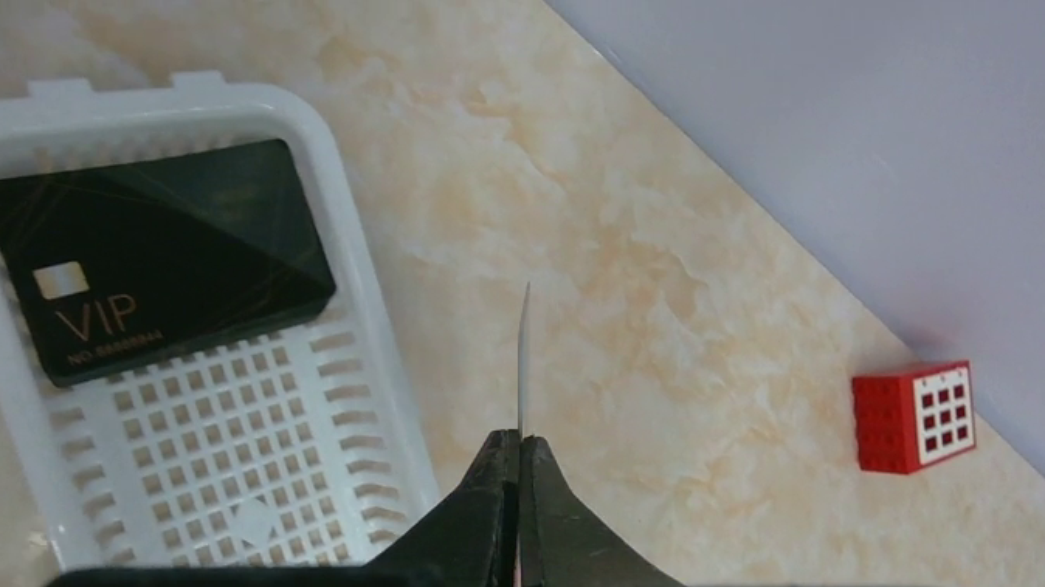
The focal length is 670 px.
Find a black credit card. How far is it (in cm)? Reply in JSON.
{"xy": [165, 259], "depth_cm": 20.0}
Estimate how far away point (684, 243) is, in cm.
36.0
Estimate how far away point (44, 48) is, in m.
0.208
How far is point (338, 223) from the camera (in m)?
0.216
